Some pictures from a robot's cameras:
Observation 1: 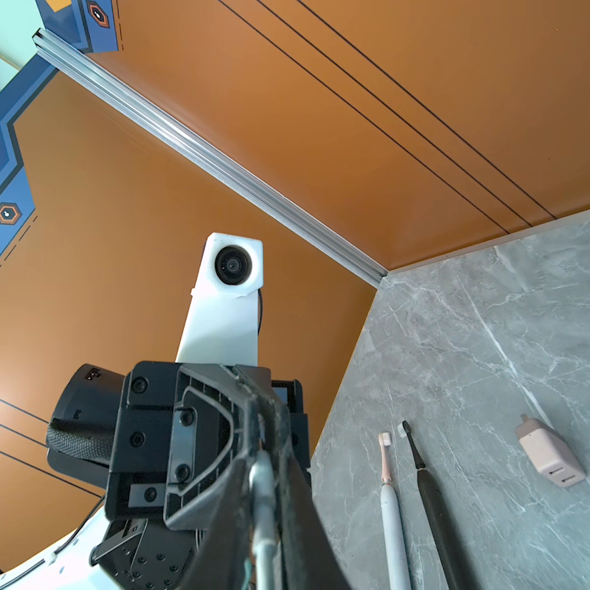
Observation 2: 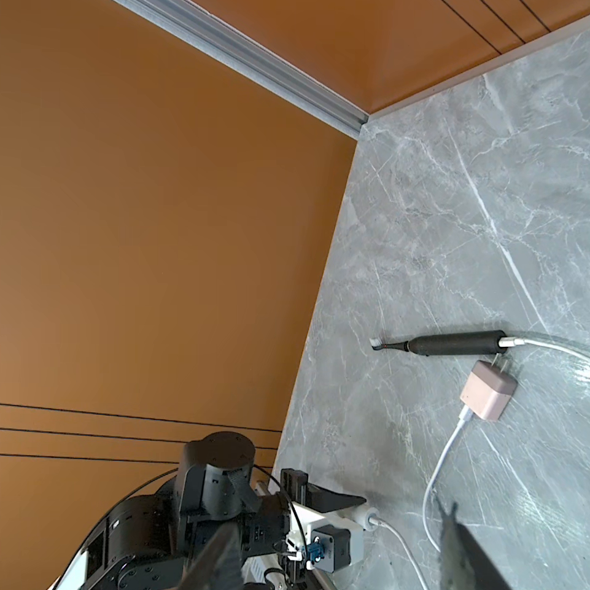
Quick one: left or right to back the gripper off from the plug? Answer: left
